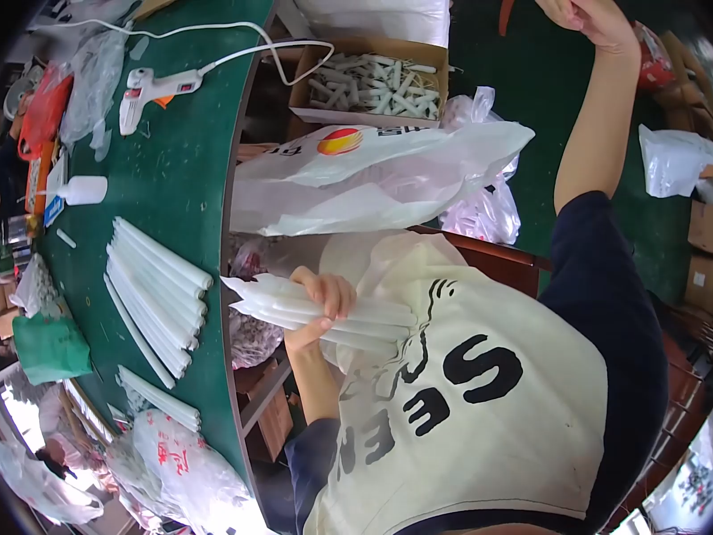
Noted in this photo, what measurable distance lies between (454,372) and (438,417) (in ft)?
0.126

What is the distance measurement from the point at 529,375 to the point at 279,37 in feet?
3.890

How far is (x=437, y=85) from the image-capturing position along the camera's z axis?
584 millimetres

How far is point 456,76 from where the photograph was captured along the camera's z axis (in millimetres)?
887

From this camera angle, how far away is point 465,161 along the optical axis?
1.849 ft

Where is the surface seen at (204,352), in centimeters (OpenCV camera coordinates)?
(-22.1, 12.2, 34.0)

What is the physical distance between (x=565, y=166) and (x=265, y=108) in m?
0.928

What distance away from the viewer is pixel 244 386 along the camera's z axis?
958mm

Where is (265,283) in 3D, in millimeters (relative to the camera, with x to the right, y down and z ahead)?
(-81, 14, 235)

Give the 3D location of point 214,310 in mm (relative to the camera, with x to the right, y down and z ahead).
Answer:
(-185, 55, 321)

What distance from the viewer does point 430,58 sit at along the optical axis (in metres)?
0.545

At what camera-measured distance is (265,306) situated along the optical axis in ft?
0.775

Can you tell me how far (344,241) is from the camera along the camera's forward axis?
0.557m

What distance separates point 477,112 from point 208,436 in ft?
3.215

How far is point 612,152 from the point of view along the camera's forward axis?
16.3 cm

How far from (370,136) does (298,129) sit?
27.5 centimetres

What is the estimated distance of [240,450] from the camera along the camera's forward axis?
37.3cm
